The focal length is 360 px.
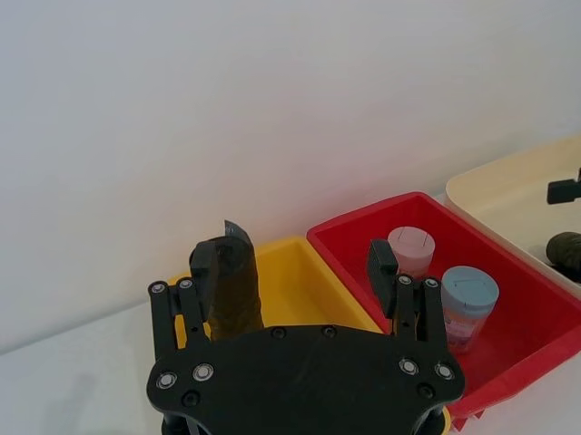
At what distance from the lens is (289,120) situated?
411mm

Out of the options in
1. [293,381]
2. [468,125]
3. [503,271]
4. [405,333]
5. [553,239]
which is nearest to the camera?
[293,381]

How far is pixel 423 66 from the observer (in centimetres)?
45.9

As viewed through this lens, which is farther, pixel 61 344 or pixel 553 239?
pixel 553 239

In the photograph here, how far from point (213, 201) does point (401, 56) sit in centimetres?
29.0

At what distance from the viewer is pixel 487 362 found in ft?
1.23

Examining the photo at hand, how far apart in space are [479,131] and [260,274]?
1.400 feet

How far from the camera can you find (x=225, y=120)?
376mm

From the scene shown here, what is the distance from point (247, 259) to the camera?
26.1 cm

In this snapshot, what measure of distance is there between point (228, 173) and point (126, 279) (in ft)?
0.59

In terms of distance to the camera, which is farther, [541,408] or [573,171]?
[573,171]

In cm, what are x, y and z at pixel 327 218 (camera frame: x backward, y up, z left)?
(-51.9, 0.0, -5.5)

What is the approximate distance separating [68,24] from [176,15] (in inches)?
3.36

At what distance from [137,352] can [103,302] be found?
3.11 inches

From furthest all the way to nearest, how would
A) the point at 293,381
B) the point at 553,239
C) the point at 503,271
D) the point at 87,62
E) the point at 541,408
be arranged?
the point at 553,239
the point at 503,271
the point at 541,408
the point at 87,62
the point at 293,381

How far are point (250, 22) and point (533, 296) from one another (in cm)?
40.2

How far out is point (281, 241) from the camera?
1.420ft

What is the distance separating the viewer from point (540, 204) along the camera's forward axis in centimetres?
58.0

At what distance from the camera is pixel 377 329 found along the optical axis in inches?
13.01

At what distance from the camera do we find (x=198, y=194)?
0.41m

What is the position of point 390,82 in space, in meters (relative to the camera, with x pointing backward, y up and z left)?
(-0.448, 0.172, -0.128)

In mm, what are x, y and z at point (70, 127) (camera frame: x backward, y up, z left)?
(-312, 81, 193)

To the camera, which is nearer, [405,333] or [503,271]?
[405,333]
